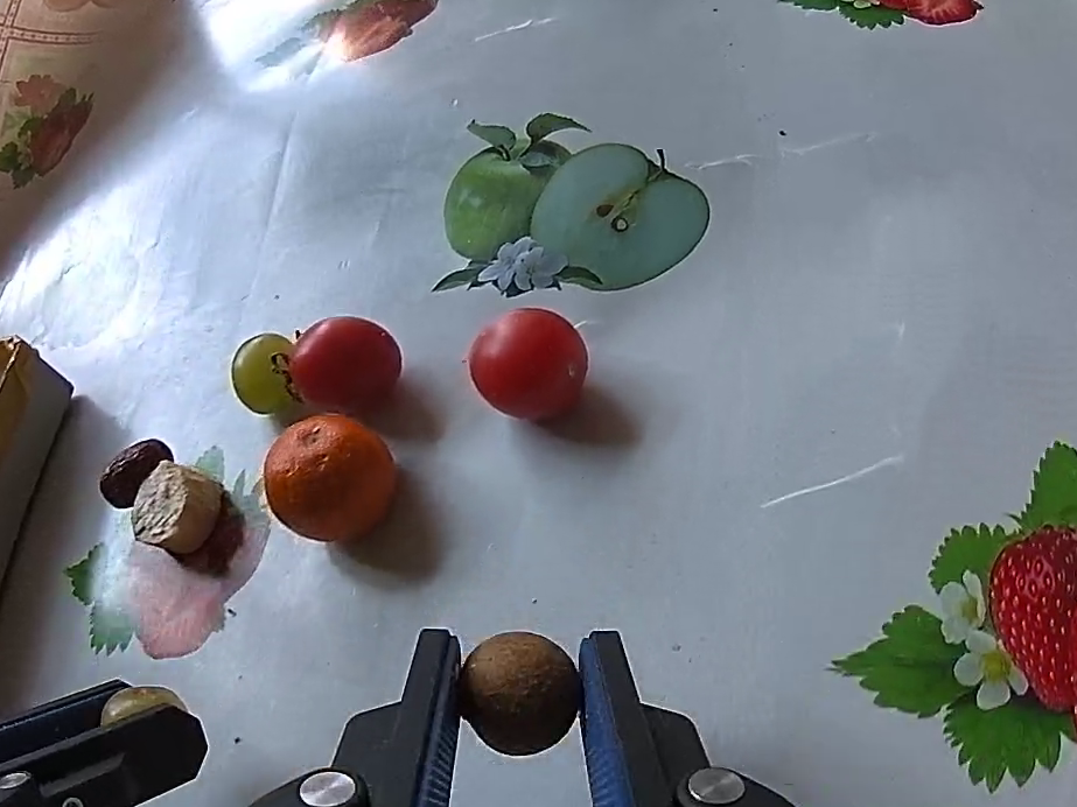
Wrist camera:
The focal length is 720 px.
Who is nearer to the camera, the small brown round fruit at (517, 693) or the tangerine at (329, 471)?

the small brown round fruit

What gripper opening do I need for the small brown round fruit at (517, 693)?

2.1 cm

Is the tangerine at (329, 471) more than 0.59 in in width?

yes

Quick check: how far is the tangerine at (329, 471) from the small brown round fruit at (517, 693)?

8.9 cm

